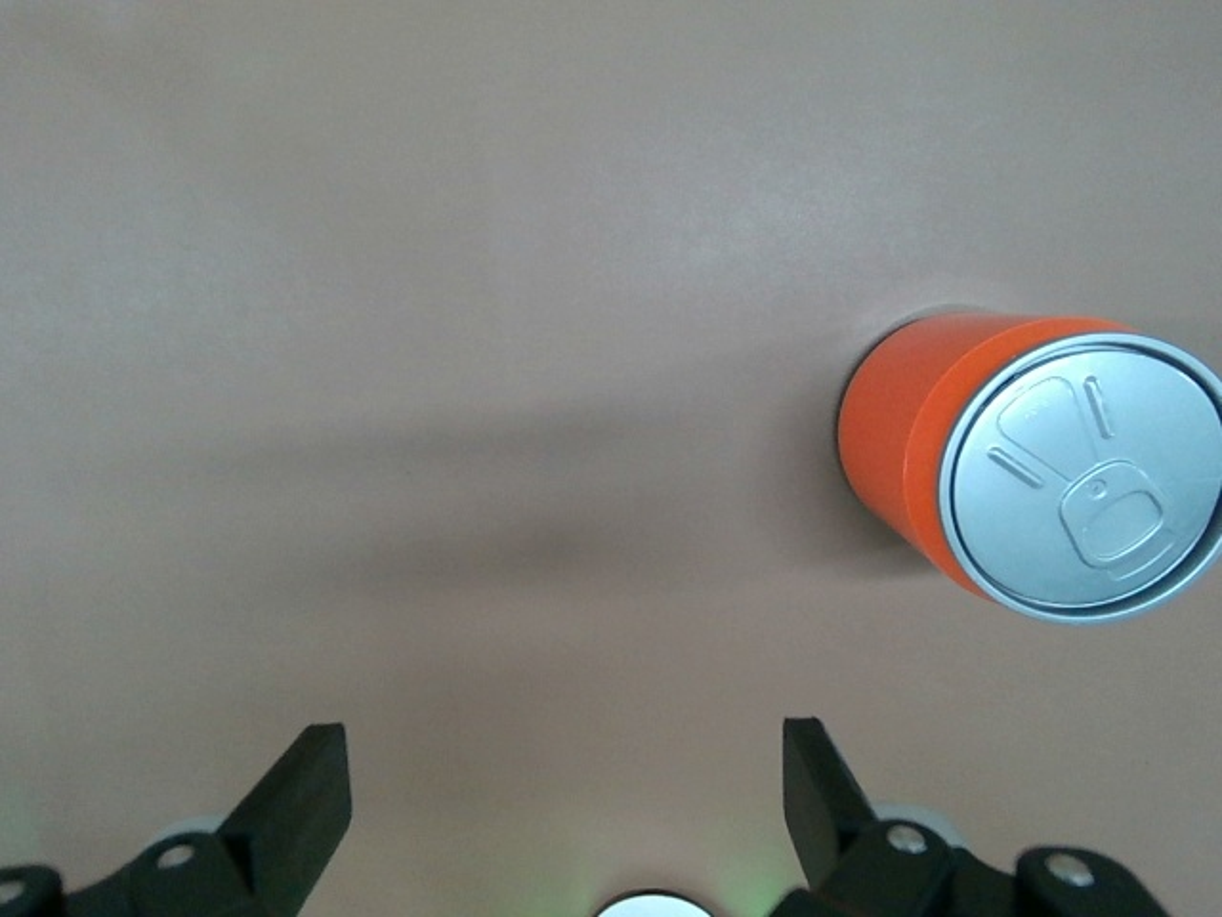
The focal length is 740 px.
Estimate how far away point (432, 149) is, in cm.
58.7
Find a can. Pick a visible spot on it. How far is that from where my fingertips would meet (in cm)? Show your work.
Where the fingertips would meet: at (567, 730), depth ≈ 16.4 cm
Can: at (1041, 449), depth ≈ 40.6 cm
Forward = object depth - fingertip depth = 40.6 - 16.4 = 24.2 cm
Right of the fingertips ≈ 24.6 cm
Down from the fingertips ≈ -6.6 cm
Straight-line distance = √(forward² + right² + down²) = √(24.2² + 24.6² + (-6.6)²) = 35.1 cm
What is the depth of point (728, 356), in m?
0.607
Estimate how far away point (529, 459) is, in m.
0.634
